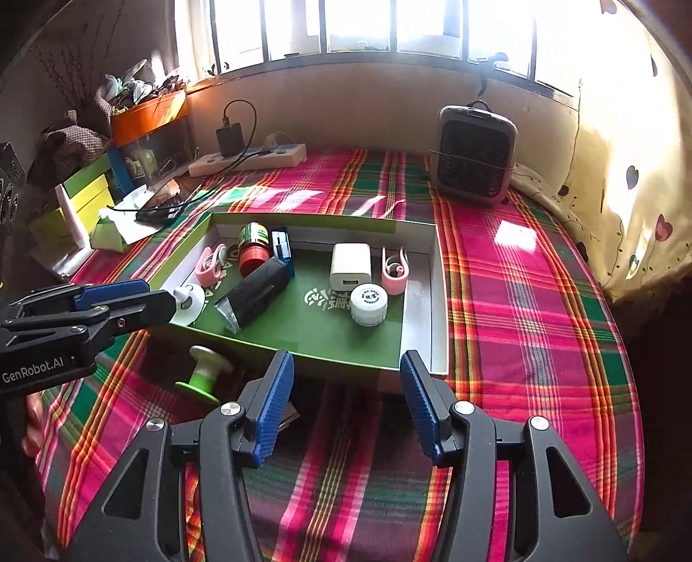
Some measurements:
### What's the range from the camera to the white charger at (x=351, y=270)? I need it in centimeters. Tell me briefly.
The z-distance from the camera to the white charger at (x=351, y=270) is 20.8 centimeters.

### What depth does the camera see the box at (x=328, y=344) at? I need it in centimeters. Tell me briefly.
From where the picture was taken, the box at (x=328, y=344) is about 18.7 centimeters away.

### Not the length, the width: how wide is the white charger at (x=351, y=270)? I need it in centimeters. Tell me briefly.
Edge to edge, the white charger at (x=351, y=270) spans 3.2 centimeters.

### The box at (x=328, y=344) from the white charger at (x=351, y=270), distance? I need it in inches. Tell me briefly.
Straight-line distance, the box at (x=328, y=344) to the white charger at (x=351, y=270): 2.4 inches.

